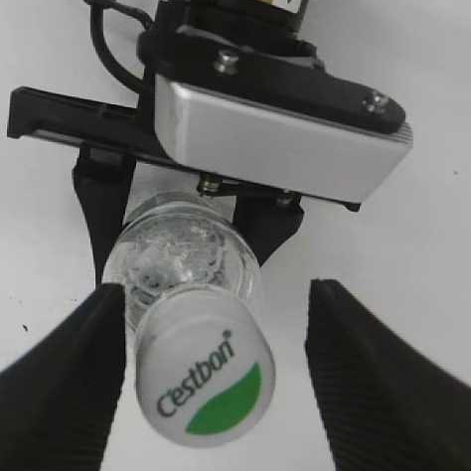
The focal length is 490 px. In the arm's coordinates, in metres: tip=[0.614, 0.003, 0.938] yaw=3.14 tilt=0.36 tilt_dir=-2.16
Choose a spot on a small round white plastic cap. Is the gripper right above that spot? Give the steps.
Small round white plastic cap: at (206, 369)
Spot straight below the gripper: (220, 319)
Offset right in the image ≈ -0.006 m
Offset up in the image ≈ -0.008 m
Image right, in the arm's axes = (cos(yaw), sin(yaw)) = (cos(3.14), sin(3.14)) = (-1.000, 0.002)
Image up, in the arm's axes = (-sin(yaw), cos(yaw)) = (-0.002, -1.000)
Move = offset right × image right + offset up × image up = -0.006 × (-1.000, 0.002) + (-0.008) × (-0.002, -1.000) = (0.006, 0.008) m
Target = tip + move = (0.614, 0.003) + (0.006, 0.008) = (0.620, 0.011) m
Length of the move = √(0.006² + 0.008²) = 0.010 m
Lined up (within 0.02 m)? 0.010 < 0.02, so yes
